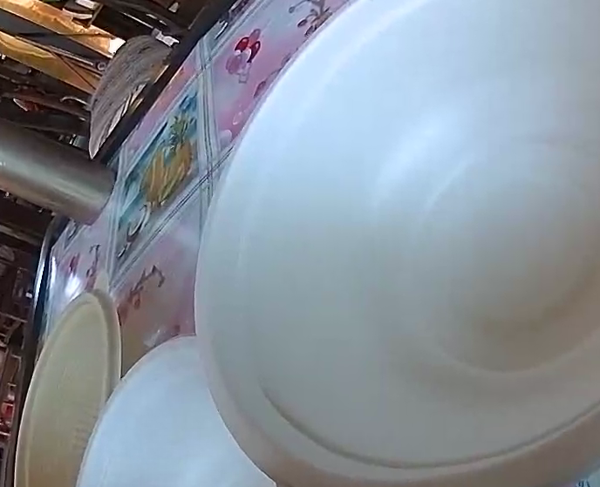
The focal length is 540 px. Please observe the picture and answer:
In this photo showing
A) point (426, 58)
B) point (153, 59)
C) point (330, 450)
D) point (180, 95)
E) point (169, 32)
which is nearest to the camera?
point (330, 450)

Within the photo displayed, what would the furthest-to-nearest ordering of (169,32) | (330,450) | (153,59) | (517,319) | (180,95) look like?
(169,32) > (153,59) > (180,95) > (517,319) > (330,450)

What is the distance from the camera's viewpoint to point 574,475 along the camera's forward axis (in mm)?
64

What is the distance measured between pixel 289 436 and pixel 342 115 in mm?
99

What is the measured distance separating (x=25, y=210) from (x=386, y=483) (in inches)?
181.56

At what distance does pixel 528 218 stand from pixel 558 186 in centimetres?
1.3

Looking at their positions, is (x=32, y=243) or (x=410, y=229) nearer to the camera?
(x=410, y=229)

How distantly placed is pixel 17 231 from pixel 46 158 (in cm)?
390.1

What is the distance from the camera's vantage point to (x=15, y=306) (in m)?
2.931

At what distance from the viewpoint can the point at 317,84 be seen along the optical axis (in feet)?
0.530

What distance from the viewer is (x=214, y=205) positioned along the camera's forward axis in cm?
16.3

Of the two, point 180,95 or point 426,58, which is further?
point 180,95

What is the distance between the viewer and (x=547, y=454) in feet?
0.217

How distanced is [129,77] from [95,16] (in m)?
1.653

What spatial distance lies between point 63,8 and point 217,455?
3272 mm

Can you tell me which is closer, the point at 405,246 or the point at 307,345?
the point at 307,345

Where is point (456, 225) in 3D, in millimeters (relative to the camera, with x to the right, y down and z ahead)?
(46, -7, 157)

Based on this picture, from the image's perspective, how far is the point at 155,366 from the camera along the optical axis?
0.172 meters

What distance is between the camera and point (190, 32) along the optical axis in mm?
524

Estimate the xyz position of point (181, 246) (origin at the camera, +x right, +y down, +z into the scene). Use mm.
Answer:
(-71, 0, 320)

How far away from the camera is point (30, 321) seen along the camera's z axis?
0.584 m

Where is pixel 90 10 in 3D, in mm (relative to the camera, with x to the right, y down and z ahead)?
(-1174, -1431, 2781)

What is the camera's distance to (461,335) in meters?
0.139
